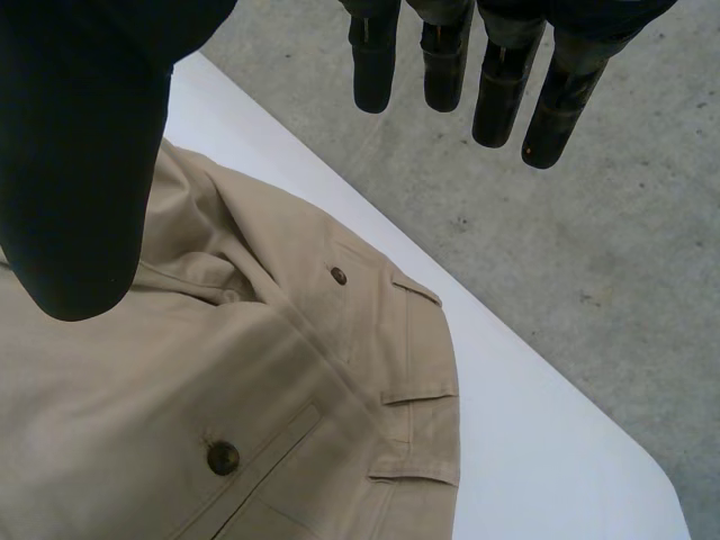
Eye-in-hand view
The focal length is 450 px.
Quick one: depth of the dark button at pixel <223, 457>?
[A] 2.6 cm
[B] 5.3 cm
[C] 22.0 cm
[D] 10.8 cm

[C]

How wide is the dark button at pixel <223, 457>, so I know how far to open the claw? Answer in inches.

0.6 in

